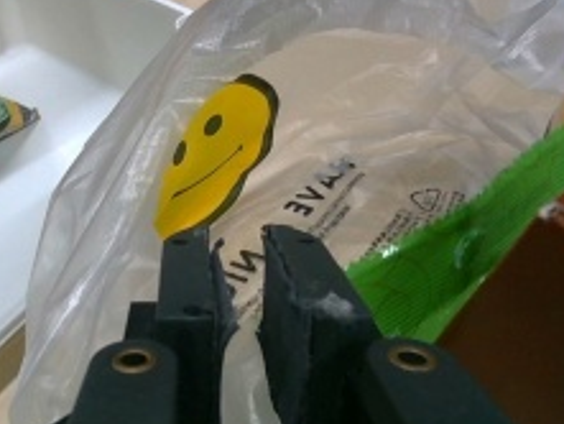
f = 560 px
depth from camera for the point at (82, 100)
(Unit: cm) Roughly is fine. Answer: 36 centimetres
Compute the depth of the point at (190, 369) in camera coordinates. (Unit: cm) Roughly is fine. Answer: 8 centimetres
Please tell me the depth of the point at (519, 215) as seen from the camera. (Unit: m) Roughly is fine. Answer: 0.16 metres
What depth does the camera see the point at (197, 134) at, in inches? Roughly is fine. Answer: 7 inches
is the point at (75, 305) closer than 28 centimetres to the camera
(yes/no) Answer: Yes
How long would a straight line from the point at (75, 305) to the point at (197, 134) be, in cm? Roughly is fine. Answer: 6 centimetres
